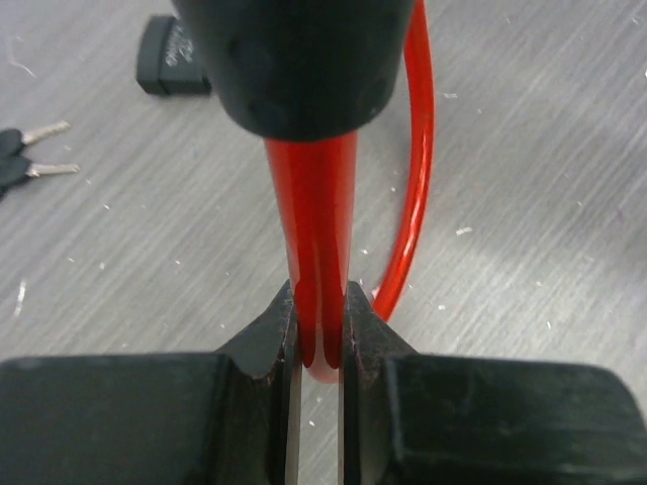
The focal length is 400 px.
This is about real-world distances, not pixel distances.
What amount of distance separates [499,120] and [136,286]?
26.1 centimetres

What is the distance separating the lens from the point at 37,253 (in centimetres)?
27.4

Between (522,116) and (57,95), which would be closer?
(522,116)

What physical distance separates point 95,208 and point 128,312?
0.081 meters

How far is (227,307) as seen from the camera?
24.7 cm

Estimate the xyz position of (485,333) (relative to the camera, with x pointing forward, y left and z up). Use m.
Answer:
(0.224, -0.092, -0.051)

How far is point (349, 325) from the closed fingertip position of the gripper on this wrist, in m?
0.052

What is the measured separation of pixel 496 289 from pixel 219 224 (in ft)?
0.580

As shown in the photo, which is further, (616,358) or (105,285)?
(105,285)

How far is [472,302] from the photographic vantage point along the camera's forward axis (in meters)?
0.230

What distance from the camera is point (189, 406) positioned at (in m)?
0.034

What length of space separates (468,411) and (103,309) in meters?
0.275

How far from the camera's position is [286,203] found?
0.063 metres

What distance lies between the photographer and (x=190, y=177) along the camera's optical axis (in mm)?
275

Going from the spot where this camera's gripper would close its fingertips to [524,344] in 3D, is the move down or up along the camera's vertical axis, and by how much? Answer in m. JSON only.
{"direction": "down", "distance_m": 0.039}

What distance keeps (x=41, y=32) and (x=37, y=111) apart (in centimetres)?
7.7

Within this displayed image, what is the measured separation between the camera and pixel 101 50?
315mm

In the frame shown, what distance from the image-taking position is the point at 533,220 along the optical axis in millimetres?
237

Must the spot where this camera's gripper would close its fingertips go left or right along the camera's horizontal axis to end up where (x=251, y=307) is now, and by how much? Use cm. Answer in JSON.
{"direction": "left", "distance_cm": 4.3}

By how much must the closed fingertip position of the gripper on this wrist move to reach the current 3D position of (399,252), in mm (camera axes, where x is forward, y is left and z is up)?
(84, -47, 12)

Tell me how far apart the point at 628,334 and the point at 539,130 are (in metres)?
0.131

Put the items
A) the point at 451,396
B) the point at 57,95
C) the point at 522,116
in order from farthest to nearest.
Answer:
the point at 57,95 > the point at 522,116 > the point at 451,396

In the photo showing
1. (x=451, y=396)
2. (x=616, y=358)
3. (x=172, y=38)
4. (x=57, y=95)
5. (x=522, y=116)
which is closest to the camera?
(x=451, y=396)

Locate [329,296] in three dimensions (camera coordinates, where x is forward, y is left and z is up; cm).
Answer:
(8.8, -0.1, -1.2)

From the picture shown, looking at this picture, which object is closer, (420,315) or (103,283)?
(420,315)

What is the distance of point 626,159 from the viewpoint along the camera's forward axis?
24.0cm

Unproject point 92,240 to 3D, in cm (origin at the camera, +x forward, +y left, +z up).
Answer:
(27.1, 15.9, 0.2)
